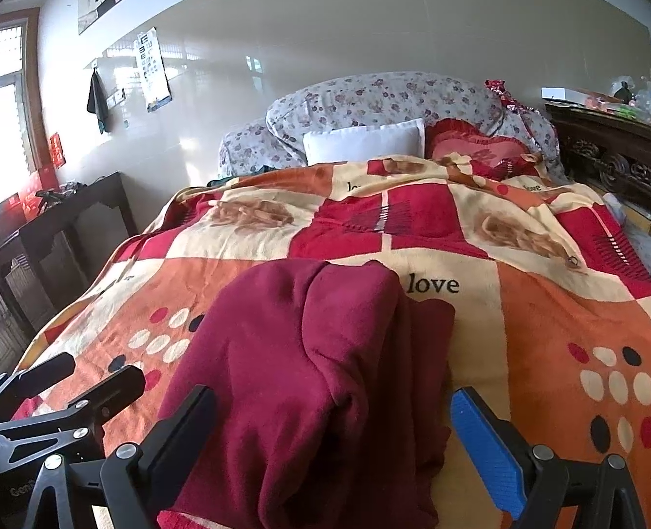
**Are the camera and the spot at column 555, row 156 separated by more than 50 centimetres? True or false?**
true

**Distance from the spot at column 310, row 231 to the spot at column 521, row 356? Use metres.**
approx. 0.33 metres

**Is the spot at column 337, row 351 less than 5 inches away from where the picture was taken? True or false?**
false

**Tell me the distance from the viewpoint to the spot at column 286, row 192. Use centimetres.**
approx. 62 centimetres

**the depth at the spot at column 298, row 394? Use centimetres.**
approx. 15 centimetres

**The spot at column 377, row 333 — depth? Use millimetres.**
approx. 180 millimetres

